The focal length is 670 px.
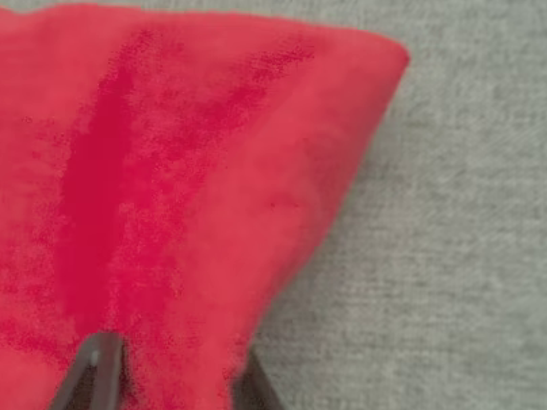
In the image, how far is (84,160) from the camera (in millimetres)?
107

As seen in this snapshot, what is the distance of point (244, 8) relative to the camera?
0.15m

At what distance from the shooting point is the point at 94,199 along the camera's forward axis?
0.11m

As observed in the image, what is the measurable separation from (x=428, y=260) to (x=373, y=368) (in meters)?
0.02

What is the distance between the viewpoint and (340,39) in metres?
0.11

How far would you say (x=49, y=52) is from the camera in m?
0.11

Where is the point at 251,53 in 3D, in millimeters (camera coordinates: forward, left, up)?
(110, 4, 23)

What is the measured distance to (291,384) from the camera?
0.323 feet

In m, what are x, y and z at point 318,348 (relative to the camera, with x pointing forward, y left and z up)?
(0.102, -0.007, -0.022)

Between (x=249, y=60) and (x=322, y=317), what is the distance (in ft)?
0.14

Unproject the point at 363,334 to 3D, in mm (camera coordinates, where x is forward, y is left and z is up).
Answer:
(103, -13, -20)

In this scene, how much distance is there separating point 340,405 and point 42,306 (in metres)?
0.05

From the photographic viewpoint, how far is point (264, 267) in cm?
9.3

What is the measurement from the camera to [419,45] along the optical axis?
0.14 metres

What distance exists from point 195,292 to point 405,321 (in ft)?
0.11

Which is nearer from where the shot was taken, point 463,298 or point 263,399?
point 263,399

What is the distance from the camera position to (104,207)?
10.6 centimetres

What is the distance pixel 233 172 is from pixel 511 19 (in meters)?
0.07
